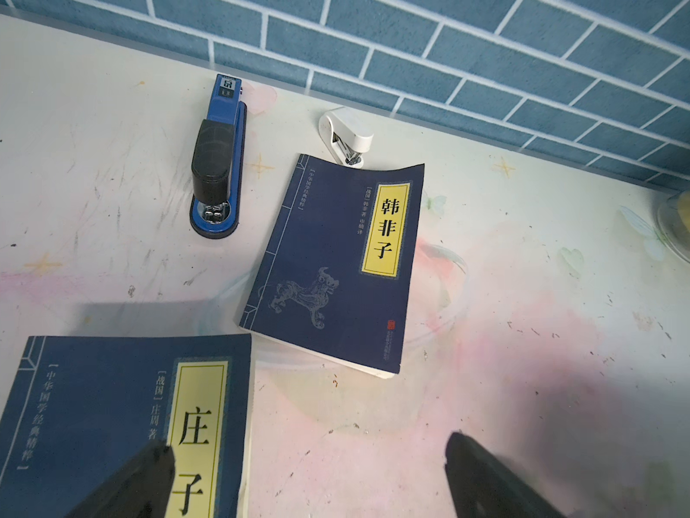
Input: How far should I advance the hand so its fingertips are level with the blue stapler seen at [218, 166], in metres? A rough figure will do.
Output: Approximately 0.16 m.
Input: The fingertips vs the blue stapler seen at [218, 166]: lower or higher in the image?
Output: The fingertips are lower in the image.
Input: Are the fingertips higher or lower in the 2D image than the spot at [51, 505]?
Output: The fingertips are higher in the 2D image.
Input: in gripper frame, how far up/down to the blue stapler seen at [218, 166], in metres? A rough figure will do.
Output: Shift 0.06 m up.
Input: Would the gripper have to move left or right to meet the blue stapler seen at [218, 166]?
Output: Pretty sure it's left.
